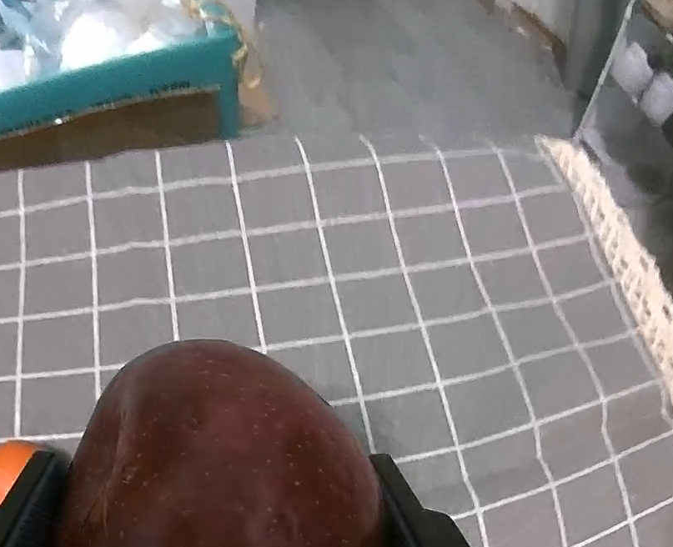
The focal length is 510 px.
<question>Looking at this photo, what's the depth of the point at (400, 42) (cm)?</question>
<answer>122.6 cm, roughly.</answer>
<question>hey which is further back, the point at (518, 348) or the point at (545, 46)</question>
<answer>Looks like the point at (545, 46).</answer>
<question>Which has the larger depth value, the point at (11, 523) or the point at (409, 465)?</question>
<answer>The farther one is the point at (409, 465).</answer>
<question>distance from camera to the point at (537, 371) (cm)?</question>
<answer>It's 24.6 cm away.</answer>
